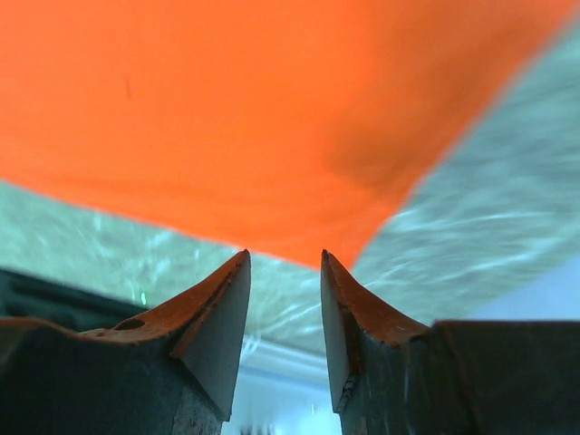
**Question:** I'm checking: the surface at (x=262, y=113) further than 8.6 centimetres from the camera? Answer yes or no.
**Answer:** Yes

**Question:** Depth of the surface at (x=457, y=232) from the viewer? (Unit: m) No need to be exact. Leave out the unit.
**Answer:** 0.24

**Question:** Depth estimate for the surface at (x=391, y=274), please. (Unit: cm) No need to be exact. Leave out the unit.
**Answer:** 28

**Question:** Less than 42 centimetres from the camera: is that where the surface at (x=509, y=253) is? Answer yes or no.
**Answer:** Yes

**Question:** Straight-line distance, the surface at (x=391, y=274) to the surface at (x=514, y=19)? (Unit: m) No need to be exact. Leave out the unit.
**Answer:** 0.18

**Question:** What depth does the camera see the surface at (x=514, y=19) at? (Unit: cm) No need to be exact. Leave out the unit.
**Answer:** 15

